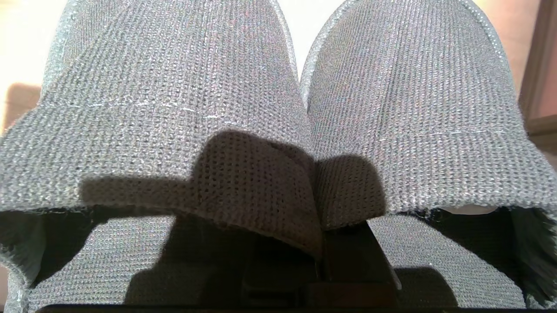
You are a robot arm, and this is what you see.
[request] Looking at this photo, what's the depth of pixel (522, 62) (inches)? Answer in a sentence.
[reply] It's about 23.8 inches away.
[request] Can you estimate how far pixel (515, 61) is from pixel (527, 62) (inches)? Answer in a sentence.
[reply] I'd say 1.0 inches.
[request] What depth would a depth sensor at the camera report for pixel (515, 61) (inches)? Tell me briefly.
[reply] Roughly 23.8 inches.
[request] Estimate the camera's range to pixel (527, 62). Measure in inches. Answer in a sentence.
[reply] It's about 23.8 inches away.
